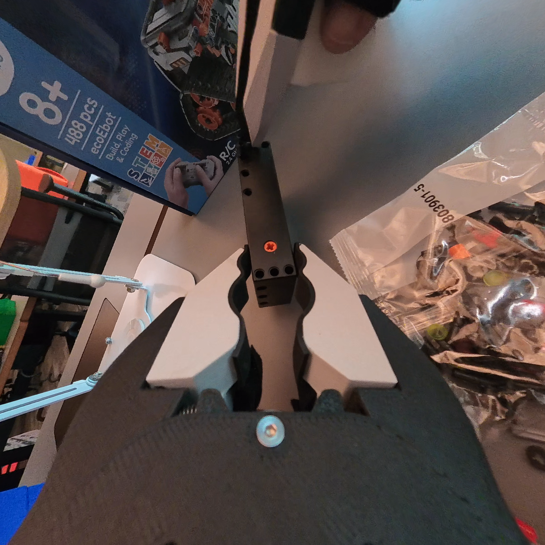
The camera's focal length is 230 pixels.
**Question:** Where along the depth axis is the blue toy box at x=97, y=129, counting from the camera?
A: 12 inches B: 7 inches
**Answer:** B

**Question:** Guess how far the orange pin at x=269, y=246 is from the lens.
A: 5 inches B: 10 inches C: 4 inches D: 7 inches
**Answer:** A

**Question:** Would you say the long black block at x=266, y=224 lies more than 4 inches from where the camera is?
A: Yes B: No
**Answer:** A

